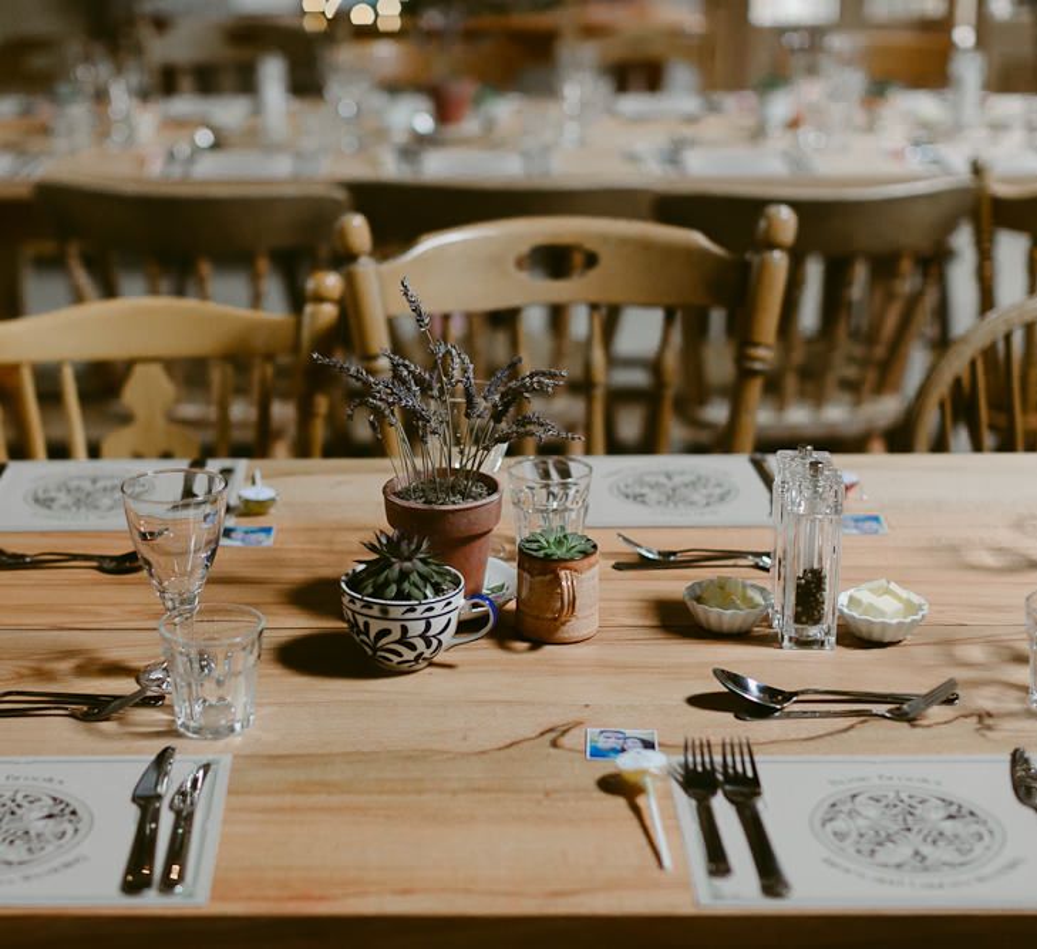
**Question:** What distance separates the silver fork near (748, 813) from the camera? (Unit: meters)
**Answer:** 1.623 m.

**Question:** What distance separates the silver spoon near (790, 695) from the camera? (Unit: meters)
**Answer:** 1.776 m.

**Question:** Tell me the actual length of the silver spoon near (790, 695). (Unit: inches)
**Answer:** 7.4 in.

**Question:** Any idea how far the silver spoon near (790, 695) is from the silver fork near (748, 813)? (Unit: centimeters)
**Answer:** 17.4 cm.

